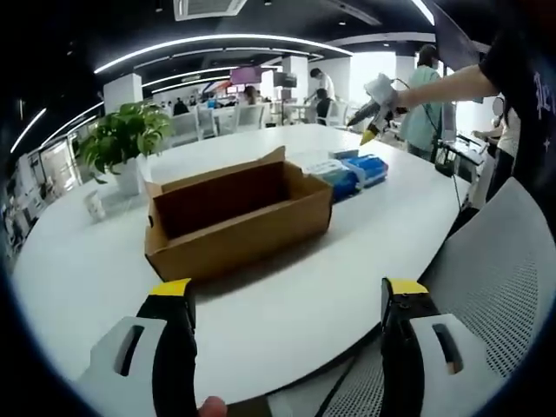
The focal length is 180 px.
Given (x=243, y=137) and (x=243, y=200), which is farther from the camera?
(x=243, y=137)

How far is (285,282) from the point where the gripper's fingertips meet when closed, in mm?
137

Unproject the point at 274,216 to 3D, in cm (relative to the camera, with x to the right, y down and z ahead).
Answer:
(-1.4, 2.2, 24.7)

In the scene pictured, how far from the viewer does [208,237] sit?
8.11 inches

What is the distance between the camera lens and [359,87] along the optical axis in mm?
4563

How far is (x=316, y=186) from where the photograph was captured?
12.76 inches

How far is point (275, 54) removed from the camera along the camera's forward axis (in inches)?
195.65

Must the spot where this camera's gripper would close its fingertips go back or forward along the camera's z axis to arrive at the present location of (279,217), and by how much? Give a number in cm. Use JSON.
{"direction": "forward", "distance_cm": 12.8}

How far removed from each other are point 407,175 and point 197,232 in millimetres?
651

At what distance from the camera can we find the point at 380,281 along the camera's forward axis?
0.23 m

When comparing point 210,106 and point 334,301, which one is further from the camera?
point 210,106

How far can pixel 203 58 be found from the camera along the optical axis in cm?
418.9

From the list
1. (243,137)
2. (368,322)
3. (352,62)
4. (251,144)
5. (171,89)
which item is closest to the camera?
(368,322)

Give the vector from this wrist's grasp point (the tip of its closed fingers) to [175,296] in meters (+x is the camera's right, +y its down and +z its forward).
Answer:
(-0.058, 0.003, -0.047)

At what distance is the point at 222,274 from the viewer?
0.25 m

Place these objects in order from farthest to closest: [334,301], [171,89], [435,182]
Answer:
[171,89], [435,182], [334,301]

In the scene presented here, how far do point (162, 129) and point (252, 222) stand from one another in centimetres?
55.0

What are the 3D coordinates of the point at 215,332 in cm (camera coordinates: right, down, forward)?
(-8.8, 16.5, 17.4)

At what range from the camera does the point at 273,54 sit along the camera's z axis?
196.09 inches

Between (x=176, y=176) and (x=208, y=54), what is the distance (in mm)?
5870

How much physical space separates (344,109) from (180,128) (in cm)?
278.2

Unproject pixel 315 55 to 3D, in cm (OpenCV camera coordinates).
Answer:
(104.8, -506.0, 487.8)

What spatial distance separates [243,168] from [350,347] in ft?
1.60

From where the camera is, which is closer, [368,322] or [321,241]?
[368,322]

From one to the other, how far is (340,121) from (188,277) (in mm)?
3465

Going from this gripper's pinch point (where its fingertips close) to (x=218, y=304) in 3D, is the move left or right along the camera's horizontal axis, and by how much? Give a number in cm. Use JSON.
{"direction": "left", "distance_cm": 8.9}

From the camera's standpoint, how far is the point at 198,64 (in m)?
4.49
